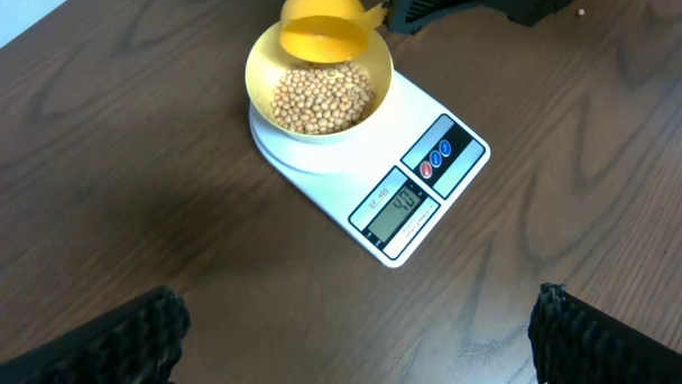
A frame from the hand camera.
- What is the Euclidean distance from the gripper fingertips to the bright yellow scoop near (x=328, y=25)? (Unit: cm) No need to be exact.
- approx. 22 cm
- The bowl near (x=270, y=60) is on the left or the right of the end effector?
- left
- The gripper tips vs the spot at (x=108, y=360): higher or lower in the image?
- higher
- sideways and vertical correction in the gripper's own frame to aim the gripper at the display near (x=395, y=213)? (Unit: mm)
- right by 30 mm and down by 95 mm
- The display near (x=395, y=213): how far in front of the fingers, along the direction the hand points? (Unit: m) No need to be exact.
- approx. 0.21 m
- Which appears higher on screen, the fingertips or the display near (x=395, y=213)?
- the display near (x=395, y=213)
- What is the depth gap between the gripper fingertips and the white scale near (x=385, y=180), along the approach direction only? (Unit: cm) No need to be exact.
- approx. 23 cm
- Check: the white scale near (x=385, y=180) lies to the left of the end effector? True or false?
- false
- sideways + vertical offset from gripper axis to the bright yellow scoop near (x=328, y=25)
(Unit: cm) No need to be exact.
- left by 2 cm and up by 6 cm
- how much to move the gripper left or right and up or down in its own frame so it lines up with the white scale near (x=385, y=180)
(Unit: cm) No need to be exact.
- right by 2 cm and down by 7 cm
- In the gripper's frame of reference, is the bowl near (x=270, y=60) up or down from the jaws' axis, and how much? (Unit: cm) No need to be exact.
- up by 3 cm
